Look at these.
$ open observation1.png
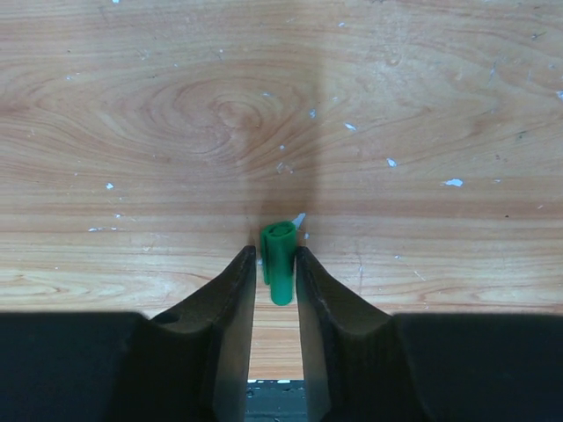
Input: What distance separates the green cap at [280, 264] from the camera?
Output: Maybe 5.7 inches.
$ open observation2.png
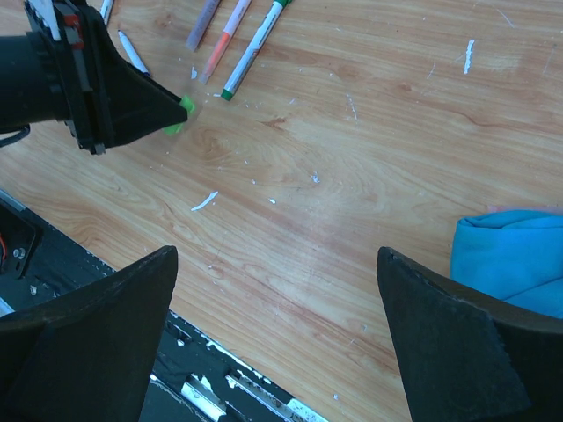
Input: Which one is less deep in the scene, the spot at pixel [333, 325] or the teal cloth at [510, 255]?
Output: The teal cloth at [510, 255] is nearer the lens.
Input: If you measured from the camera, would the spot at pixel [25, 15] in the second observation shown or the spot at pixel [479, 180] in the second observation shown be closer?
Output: The spot at pixel [479, 180] in the second observation shown, it seems.
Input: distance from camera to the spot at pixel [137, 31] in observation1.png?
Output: 4.1 inches, roughly.
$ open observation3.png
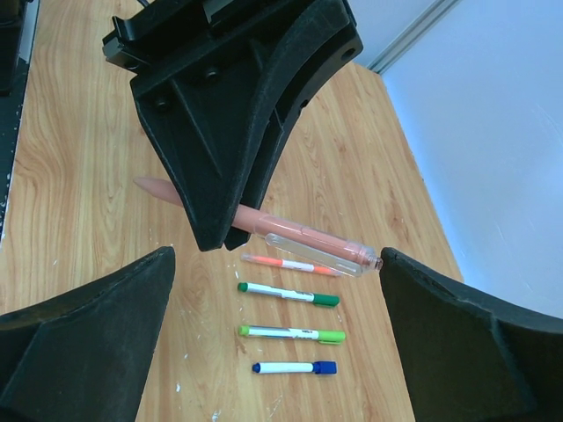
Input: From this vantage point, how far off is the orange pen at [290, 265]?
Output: 16.6 inches or so.
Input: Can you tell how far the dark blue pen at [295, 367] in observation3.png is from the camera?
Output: It's about 14.2 inches away.
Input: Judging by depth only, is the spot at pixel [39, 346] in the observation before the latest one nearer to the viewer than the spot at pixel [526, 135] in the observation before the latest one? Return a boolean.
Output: True
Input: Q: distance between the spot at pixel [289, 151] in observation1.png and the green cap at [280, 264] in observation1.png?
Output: It comes to 1.9 inches.
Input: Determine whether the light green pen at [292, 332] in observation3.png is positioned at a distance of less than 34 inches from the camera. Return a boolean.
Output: True
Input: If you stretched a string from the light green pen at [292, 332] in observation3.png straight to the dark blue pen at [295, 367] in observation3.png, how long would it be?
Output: Best guess: 1.4 inches.
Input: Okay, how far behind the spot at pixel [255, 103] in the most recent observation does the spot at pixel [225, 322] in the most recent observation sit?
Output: 8.3 inches.
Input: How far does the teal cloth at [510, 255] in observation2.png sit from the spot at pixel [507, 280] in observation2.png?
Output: Best guess: 0.6 inches.
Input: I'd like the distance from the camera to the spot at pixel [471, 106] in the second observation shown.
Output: The depth is 9.7 inches.
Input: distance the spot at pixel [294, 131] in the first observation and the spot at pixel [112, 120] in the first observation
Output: It's about 2.5 inches.
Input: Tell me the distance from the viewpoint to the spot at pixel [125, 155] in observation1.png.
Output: 5.0 inches from the camera.
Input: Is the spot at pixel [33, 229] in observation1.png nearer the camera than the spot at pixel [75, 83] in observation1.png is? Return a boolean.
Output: False
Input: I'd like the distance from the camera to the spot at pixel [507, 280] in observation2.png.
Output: Estimated at 8.0 inches.
